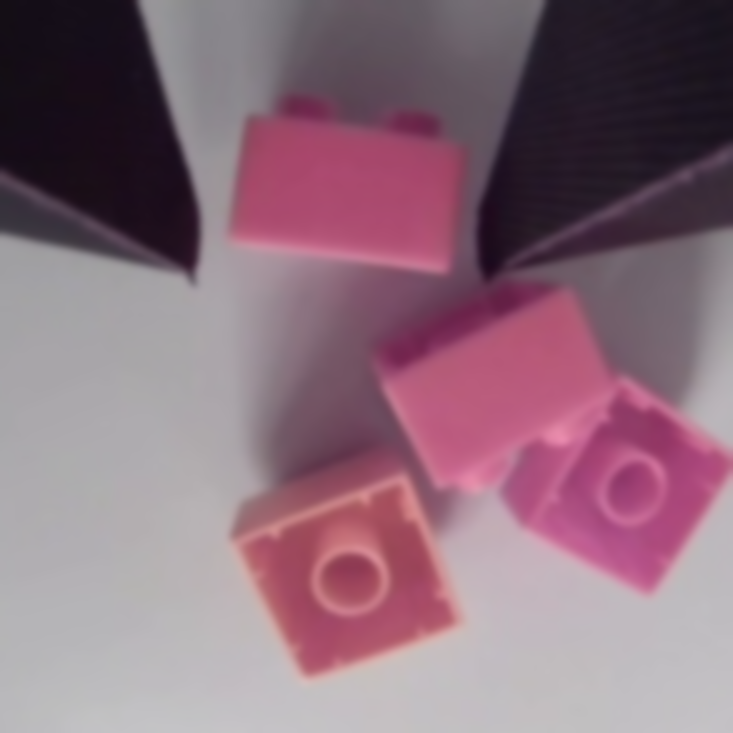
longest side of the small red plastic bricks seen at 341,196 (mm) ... 32
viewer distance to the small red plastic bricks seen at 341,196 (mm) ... 93
